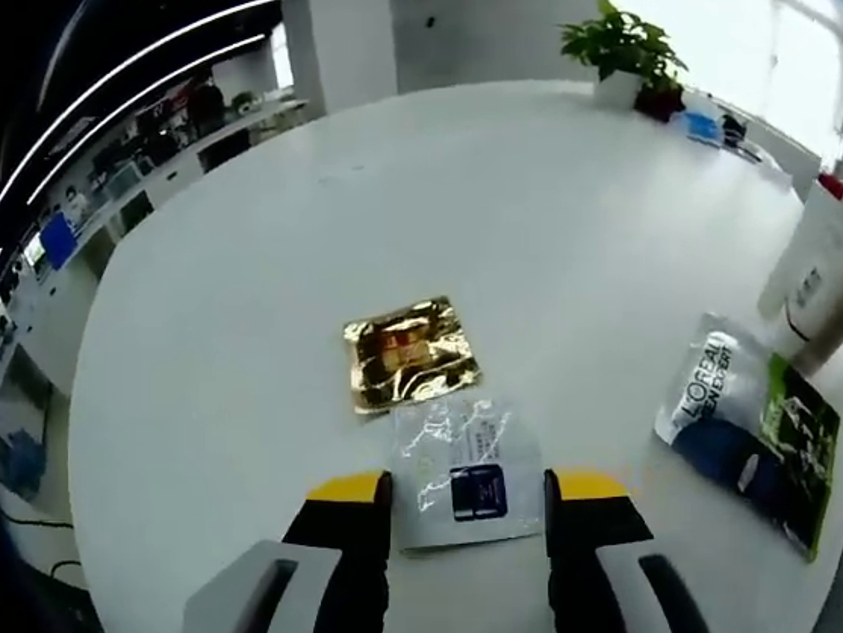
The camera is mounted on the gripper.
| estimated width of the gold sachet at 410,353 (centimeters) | 6.3 |
